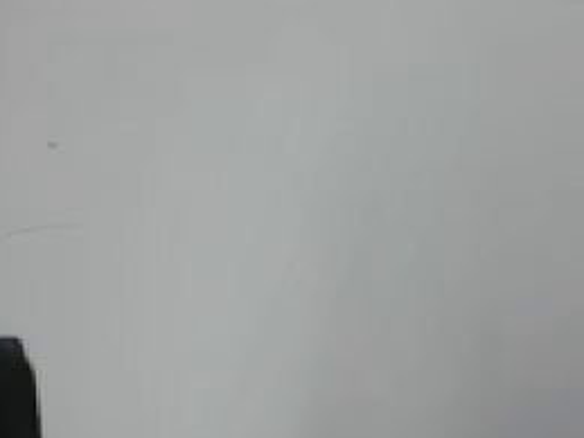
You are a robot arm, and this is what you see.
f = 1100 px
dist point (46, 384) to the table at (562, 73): 223 mm
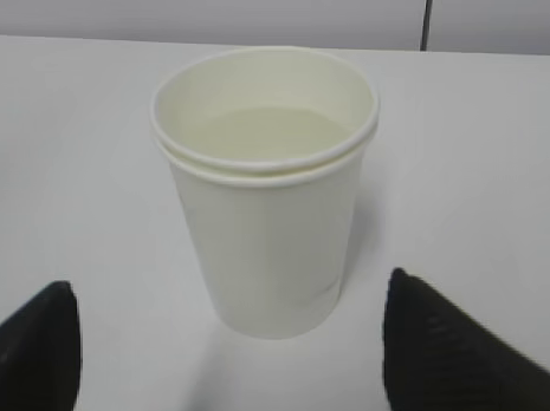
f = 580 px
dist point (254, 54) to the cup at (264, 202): 70 mm
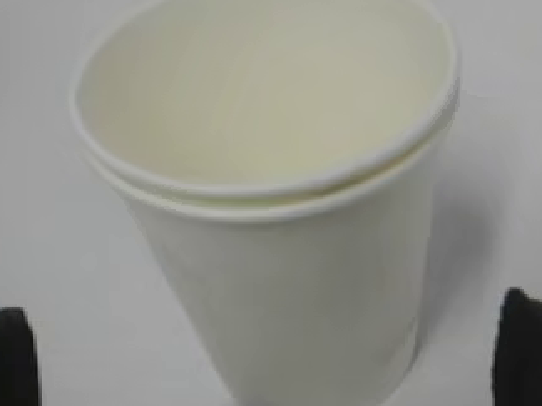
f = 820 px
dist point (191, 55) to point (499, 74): 142 mm
